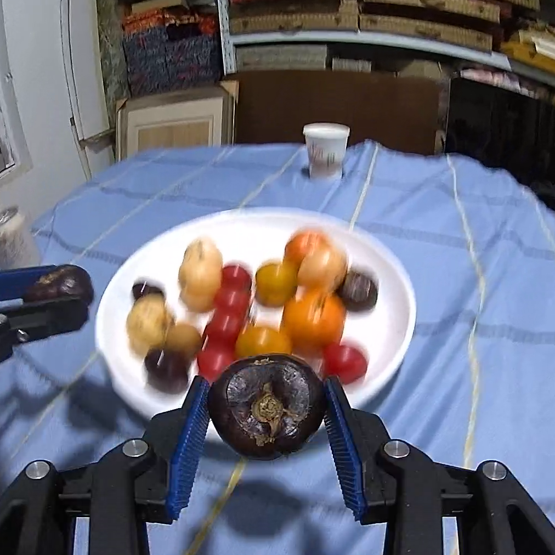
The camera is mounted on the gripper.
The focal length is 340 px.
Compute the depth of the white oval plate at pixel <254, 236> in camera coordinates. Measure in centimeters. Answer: 35.7 centimeters.
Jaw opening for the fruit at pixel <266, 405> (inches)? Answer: 1.6 inches.
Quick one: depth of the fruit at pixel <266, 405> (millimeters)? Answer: 110 millimeters.
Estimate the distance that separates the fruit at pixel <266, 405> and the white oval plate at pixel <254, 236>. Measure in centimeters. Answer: 26.7 centimeters.
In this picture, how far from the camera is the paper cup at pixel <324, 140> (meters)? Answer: 0.471 meters.
